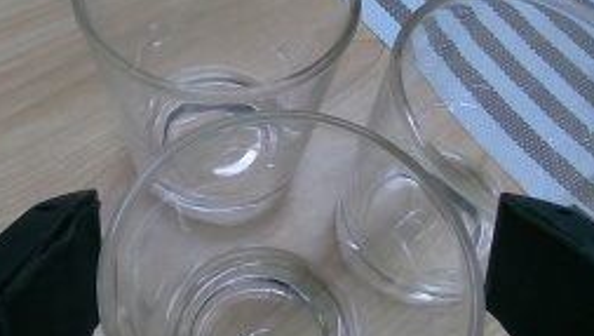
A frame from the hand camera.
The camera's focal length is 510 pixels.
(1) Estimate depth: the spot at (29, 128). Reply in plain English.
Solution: It's about 195 mm away.
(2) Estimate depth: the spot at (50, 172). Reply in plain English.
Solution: It's about 187 mm away.
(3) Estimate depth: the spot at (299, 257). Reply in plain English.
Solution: It's about 187 mm away.
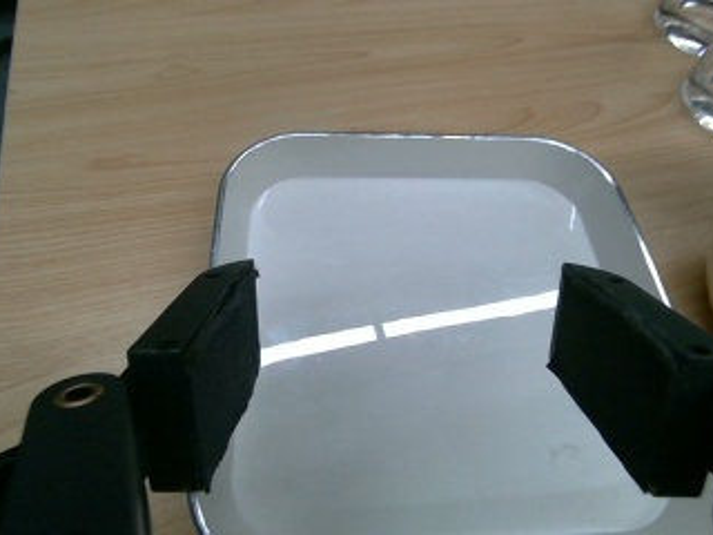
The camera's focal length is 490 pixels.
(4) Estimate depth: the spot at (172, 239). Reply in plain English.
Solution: It's about 194 mm away.
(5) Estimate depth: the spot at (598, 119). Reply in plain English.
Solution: It's about 259 mm away.
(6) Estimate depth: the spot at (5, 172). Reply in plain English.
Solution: It's about 203 mm away.
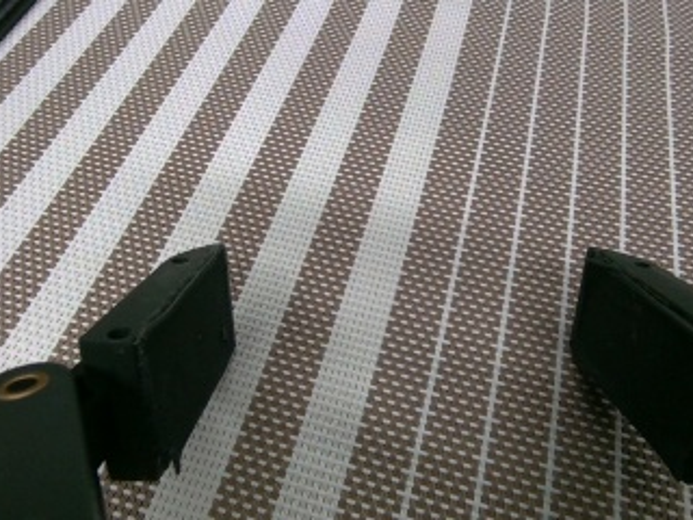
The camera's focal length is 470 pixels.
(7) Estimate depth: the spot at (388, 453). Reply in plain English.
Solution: It's about 93 mm away.
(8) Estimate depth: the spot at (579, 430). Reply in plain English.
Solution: It's about 91 mm away.
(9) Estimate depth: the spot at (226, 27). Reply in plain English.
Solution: It's about 154 mm away.
